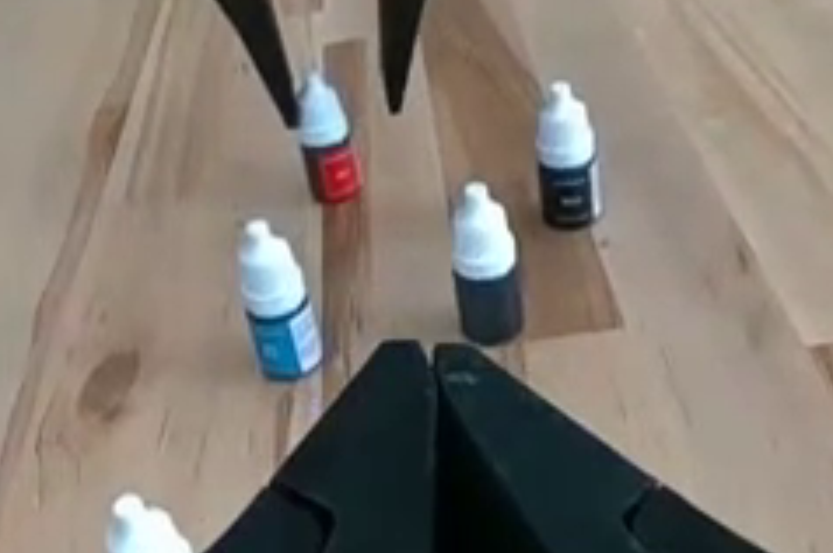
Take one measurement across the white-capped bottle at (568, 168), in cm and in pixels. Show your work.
Real span ≈ 4.8 cm
Edges: (563, 81), (572, 228)
Apparent span = sqrt((572 - 563)^2 + (228 - 81)^2) = 147 px
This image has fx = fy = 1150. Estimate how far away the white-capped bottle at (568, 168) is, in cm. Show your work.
Depth = focal length * real span / apparent span = 1150 * 4.8 / 147 = 37.6 cm
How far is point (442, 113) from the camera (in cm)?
45.4
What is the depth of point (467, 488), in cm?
8.3
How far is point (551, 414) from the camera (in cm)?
8.8
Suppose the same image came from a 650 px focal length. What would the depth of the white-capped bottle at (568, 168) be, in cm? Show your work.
Depth = focal length * real span / apparent span = 650 * 4.8 / 147 = 21.2 cm
